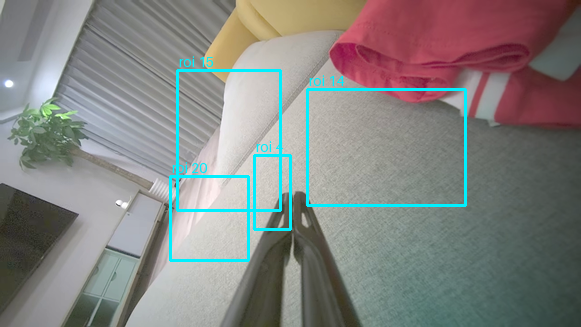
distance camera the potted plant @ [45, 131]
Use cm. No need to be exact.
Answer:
234
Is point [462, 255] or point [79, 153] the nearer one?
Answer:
point [462, 255]
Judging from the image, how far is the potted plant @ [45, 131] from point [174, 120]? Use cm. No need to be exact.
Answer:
146
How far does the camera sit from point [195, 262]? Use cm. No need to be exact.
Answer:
33
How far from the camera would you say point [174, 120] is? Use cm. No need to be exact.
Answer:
342
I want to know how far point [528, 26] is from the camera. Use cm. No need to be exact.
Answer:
9
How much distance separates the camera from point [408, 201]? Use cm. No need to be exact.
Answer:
14
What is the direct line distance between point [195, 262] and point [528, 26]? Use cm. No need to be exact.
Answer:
39
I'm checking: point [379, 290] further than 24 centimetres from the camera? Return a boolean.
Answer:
False
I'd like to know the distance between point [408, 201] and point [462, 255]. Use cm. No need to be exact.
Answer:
4
